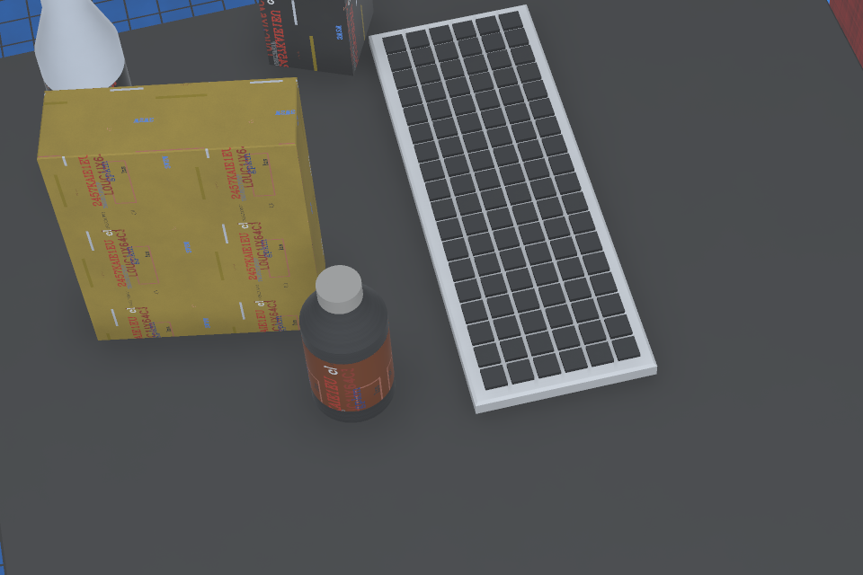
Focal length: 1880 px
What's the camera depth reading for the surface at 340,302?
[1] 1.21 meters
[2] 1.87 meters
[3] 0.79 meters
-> 1
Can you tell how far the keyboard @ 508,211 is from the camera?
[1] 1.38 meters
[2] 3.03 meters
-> 1
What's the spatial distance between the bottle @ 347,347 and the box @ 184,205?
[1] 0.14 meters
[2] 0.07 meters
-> 1
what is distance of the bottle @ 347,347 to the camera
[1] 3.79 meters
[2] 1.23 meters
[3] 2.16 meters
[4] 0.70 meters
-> 2
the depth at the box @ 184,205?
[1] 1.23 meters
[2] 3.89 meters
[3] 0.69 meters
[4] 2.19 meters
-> 1
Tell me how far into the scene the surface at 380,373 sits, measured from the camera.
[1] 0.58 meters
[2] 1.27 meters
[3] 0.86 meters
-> 2
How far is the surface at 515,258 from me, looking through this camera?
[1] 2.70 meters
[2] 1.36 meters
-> 2
